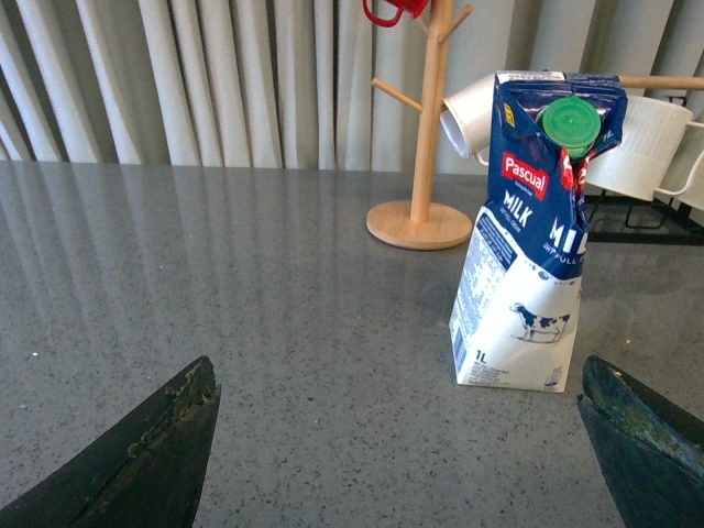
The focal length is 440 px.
If I drag the wooden mug tree at (416, 224) straight away from the green cap at (570, 121), which way does it move in the image, right or left?
a) left b) right
=> a) left
If you number the objects in this photo along a horizontal line so that the wooden mug tree at (416, 224) gets a larger number than the green cap at (570, 121), do you start counting from the left or right?
a) left b) right
=> b) right
Reading the picture downward from its upper edge, which comes last, the green cap at (570, 121) or the wooden mug tree at (416, 224)?
a) the green cap b) the wooden mug tree
=> b) the wooden mug tree
